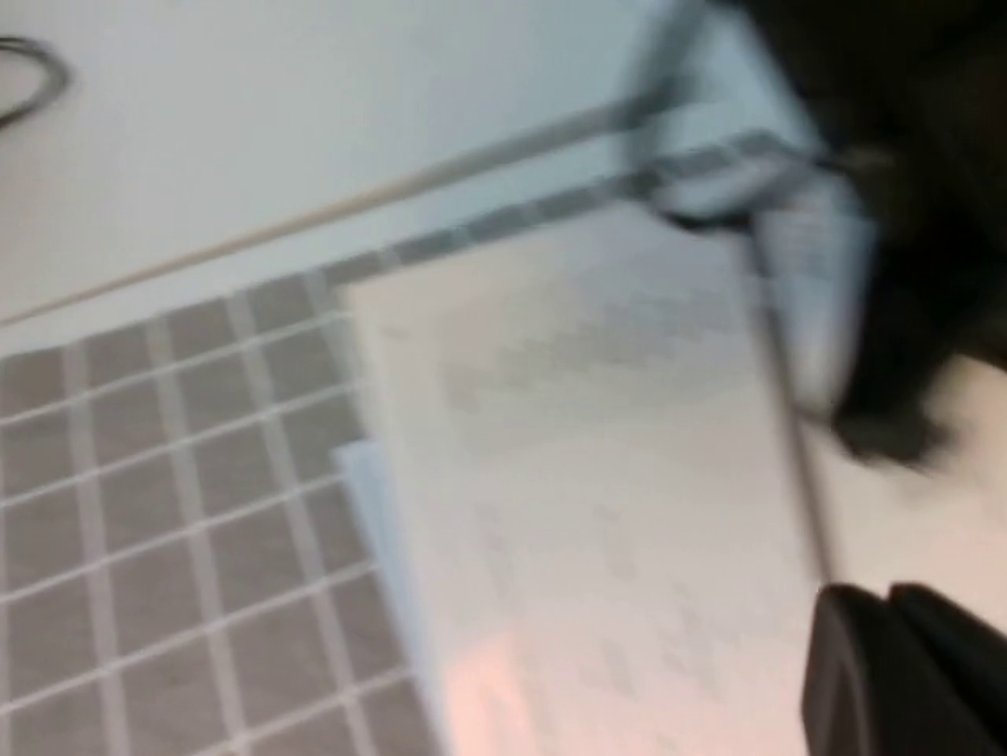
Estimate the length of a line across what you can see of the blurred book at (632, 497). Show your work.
True size ≈ 14.9 cm
Opposite edges: (400, 546), (790, 464)
Size in the image = √((790 - 400)² + (546 - 464)²) = 399 px
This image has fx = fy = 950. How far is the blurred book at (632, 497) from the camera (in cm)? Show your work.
Distance from the camera = focal length × true size / size in the image = 950 × 14.9 / 399 = 35.5 cm
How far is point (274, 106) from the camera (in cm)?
57.5
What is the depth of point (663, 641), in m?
0.317
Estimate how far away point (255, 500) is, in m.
0.390
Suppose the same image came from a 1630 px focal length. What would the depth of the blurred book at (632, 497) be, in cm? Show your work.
Distance from the camera = focal length × true size / size in the image = 1630 × 14.9 / 399 = 60.9 cm
